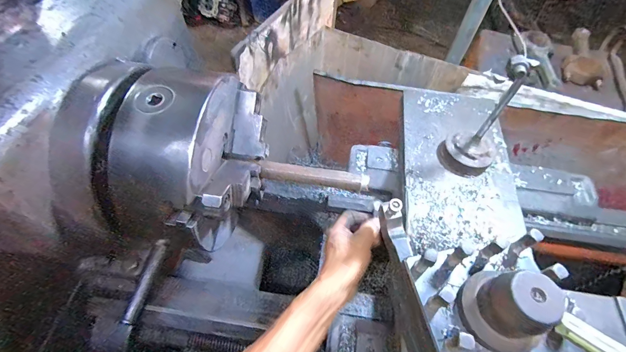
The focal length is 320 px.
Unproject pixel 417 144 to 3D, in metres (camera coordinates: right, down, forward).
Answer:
(0.199, -0.060, 0.598)

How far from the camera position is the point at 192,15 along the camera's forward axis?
2.492m

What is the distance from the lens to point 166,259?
525mm

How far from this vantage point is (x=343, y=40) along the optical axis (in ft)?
3.687

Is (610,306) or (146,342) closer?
(610,306)

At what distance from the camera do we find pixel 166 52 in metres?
0.458

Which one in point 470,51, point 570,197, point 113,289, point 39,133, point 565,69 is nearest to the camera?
point 39,133

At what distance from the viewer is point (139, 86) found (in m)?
0.321

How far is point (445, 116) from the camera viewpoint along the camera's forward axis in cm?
64.5

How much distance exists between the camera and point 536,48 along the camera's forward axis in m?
1.218

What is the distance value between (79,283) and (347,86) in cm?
87.4

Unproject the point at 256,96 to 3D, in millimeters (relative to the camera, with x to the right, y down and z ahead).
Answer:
(-72, -102, 404)

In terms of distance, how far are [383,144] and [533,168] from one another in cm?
29.2

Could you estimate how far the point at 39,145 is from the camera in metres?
0.302

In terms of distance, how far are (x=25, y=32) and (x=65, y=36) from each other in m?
0.040

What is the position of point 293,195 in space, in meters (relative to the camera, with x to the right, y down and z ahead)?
(-0.040, 0.041, 0.657)

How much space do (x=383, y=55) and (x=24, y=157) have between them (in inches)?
40.33

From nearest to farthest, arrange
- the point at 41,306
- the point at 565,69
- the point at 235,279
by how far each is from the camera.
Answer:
the point at 41,306 < the point at 235,279 < the point at 565,69

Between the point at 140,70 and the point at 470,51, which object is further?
the point at 470,51

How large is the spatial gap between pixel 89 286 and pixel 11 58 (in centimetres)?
34.2

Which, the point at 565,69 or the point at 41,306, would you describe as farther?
the point at 565,69

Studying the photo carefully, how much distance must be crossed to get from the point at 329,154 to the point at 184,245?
90.9 cm

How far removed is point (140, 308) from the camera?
0.497 m
